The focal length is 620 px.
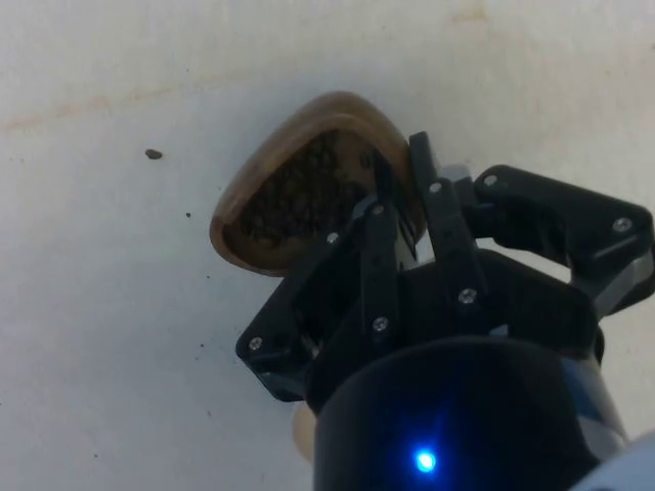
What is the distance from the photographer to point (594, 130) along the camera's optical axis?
32.8cm

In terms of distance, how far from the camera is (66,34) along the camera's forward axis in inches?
12.47

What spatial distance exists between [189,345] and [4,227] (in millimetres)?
139

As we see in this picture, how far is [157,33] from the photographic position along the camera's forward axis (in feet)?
1.028

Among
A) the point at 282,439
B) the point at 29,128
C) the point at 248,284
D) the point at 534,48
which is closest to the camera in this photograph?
the point at 534,48

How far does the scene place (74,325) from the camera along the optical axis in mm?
433

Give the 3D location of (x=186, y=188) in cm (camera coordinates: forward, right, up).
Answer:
(36.3, -8.3, 4.0)

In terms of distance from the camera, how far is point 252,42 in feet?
1.024

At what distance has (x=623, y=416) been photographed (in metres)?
0.451

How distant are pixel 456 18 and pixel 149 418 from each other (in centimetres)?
36.2

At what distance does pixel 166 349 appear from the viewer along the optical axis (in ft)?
1.444

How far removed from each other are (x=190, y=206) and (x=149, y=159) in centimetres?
3.6

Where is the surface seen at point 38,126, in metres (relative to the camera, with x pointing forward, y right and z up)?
(0.348, -0.161, 0.072)

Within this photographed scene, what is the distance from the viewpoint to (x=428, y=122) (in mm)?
330

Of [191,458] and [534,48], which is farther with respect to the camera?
[191,458]

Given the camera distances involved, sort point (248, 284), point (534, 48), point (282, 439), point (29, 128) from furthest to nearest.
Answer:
point (282, 439) > point (248, 284) > point (29, 128) > point (534, 48)

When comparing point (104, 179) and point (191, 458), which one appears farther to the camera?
point (191, 458)

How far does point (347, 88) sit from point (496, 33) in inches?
3.03

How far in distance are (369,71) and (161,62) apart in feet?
0.352

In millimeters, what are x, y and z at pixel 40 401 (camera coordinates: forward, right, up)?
(480, -221, -111)

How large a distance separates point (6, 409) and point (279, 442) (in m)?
0.214

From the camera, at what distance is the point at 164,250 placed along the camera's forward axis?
0.390 metres

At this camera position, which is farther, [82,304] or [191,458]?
[191,458]
